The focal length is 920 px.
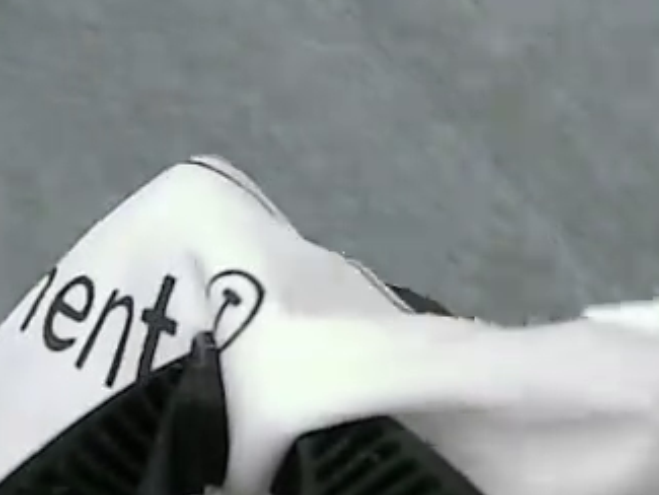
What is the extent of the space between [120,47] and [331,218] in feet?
0.35

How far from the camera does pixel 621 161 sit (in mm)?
328

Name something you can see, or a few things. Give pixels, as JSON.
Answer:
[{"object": "white shirt", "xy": [520, 382]}]

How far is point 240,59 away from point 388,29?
0.186 feet

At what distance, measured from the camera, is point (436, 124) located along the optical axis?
333mm

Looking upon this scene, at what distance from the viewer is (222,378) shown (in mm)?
126

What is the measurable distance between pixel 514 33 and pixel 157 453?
0.27m

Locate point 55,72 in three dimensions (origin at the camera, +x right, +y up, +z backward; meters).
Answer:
(-0.103, 0.066, -0.341)

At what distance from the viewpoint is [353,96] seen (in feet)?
1.10

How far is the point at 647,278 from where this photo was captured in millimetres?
314

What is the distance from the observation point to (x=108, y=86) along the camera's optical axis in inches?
13.35

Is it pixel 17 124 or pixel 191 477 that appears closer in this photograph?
pixel 191 477

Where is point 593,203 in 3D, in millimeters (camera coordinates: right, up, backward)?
(90, 15, -323)

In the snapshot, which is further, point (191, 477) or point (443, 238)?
point (443, 238)

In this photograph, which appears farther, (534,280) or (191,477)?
(534,280)

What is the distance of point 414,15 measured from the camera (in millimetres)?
347

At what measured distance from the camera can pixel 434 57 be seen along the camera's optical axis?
0.34m
